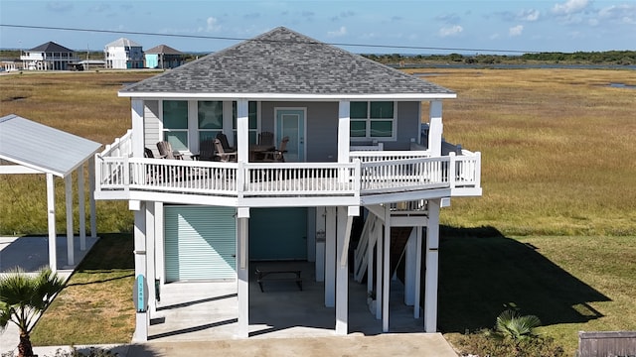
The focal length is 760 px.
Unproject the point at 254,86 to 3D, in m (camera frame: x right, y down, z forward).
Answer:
(-1.48, -2.16, 17.81)

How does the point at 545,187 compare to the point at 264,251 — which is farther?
the point at 545,187

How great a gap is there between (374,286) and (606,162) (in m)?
26.7

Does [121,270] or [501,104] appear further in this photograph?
[501,104]

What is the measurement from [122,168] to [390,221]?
656 cm

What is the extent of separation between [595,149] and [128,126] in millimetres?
31876

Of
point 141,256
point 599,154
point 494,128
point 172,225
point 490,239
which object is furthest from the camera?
point 494,128

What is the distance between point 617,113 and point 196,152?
55219 millimetres

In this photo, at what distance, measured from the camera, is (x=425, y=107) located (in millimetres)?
65750

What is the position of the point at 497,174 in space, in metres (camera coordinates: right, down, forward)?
(9.51, -0.24, 40.16)

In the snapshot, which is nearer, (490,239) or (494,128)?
(490,239)

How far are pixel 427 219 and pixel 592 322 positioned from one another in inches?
211

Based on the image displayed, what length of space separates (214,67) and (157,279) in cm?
702

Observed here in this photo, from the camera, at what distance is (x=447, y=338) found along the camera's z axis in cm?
1858

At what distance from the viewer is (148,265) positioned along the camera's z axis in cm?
2030

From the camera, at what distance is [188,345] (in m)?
17.8

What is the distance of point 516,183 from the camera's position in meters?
38.0

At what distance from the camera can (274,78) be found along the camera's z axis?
18.4 metres

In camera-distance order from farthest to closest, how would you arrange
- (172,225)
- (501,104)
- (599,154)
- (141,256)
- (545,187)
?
(501,104)
(599,154)
(545,187)
(172,225)
(141,256)

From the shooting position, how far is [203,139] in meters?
20.6

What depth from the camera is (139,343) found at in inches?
704

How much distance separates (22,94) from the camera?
77.4m

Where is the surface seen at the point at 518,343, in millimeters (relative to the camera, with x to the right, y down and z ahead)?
(4679, 3866, 17703)
